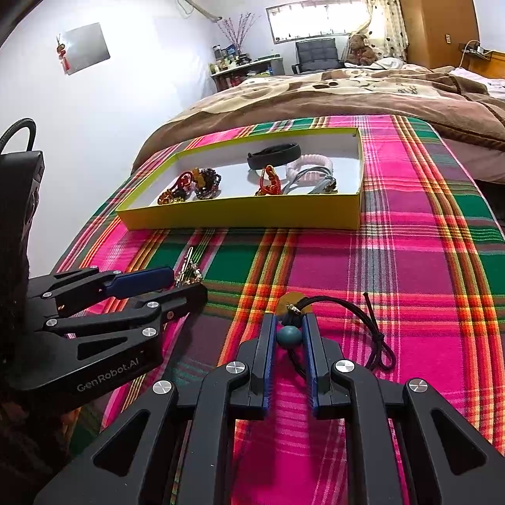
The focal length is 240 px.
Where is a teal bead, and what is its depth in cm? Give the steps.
Location: (289, 335)
Endpoints: (289, 325), (289, 349)
Apparent size = 349 - 325 = 24 px
Real size ≈ 1.2 cm
Depth = focal length * real size / apparent size = 240 * 1.2 / 24 = 12.0 cm
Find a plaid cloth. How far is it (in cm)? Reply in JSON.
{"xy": [429, 253], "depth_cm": 15.0}
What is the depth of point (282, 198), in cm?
17.1
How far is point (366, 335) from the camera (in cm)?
12.5
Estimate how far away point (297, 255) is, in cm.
17.4
